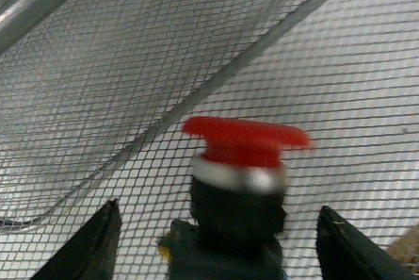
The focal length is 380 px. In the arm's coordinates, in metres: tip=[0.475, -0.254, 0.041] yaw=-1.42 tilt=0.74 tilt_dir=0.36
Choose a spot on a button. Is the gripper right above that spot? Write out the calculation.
Button: at (236, 205)
Going straight down, the gripper lands at: (211, 203)
Gap right in the picture ≈ 0.007 m
Gap up in the picture ≈ 0.000 m
Picture right, in the arm's axes = (cos(yaw), sin(yaw)) = (cos(-1.42), sin(-1.42)) = (0.150, -0.989)
Picture up, in the arm's axes = (-sin(yaw), cos(yaw)) = (0.989, 0.150)
Move = gap right × picture right + gap up × picture up = 0.007 × (0.150, -0.989) + 0.000 × (0.989, 0.150) = (0.001, -0.007) m
Target = tip + move = (0.475, -0.254) + (0.001, -0.007) = (0.476, -0.261) m
Distance to move = √(0.001² + (-0.007)²) = 0.007 m
Lined up (within 0.02 m)? 0.007 < 0.02, so yes
